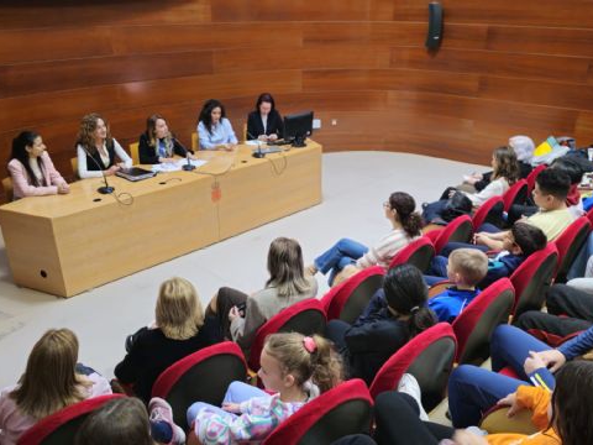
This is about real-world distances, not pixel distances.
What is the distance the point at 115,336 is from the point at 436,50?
5.79m

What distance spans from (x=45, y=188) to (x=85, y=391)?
9.23 feet

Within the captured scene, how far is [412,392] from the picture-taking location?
2.00m

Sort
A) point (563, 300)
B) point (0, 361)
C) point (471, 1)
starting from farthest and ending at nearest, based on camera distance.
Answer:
point (471, 1)
point (0, 361)
point (563, 300)

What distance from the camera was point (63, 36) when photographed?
223 inches

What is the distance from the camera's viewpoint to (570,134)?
6828 millimetres

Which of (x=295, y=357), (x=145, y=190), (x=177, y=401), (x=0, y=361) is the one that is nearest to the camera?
(x=295, y=357)

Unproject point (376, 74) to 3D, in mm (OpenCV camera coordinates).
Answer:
(1147, -2123, 7955)

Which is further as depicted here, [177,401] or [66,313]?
[66,313]

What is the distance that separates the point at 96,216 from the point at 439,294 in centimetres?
277

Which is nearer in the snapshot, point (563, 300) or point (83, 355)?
point (563, 300)

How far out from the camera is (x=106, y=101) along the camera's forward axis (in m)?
6.14

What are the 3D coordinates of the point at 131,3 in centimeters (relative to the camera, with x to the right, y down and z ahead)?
(-179, -238, 608)

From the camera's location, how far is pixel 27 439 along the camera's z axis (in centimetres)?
182

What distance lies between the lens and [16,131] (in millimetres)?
5546

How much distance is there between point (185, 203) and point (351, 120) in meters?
3.90

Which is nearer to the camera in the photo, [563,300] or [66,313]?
[563,300]

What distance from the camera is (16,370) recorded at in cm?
350

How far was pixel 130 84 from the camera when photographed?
20.7ft

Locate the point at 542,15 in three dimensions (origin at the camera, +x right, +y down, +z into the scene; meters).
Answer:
(2.98, -2.50, 6.65)

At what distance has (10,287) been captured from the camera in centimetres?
448

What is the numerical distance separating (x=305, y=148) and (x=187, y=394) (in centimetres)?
402

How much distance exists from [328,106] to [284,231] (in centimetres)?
308
